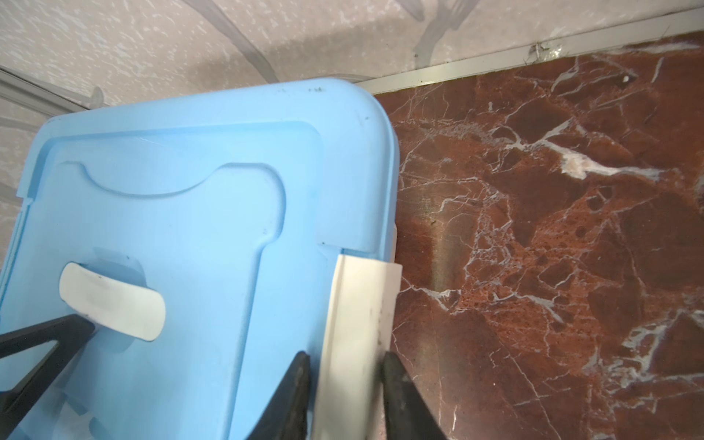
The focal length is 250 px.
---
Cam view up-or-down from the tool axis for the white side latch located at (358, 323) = up
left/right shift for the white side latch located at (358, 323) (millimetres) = right: 6
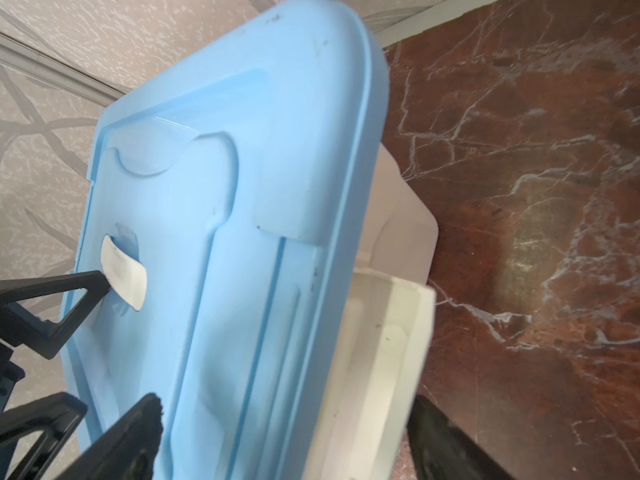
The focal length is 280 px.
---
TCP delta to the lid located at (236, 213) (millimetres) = left: 14, up: 53 and forward: 31
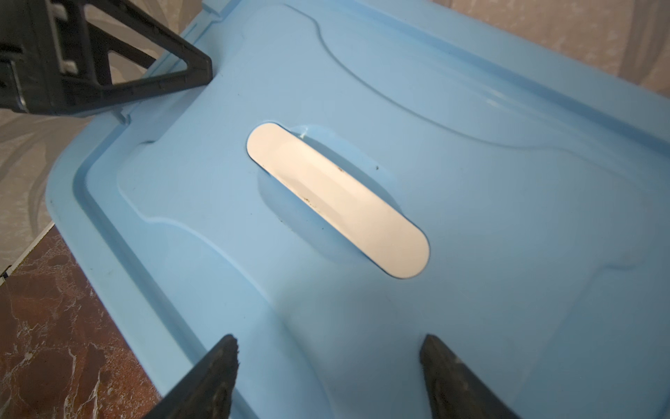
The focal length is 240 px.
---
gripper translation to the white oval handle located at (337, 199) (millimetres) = right: 7, up: 40 and forward: 44
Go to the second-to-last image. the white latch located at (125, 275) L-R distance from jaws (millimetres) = left: 92
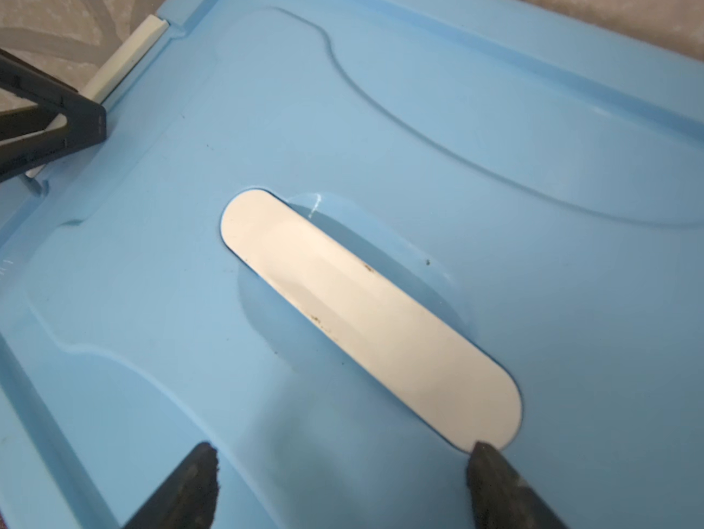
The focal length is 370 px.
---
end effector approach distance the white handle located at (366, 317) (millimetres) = 27
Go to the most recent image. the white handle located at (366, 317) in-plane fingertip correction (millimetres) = right: 10 and up: 22
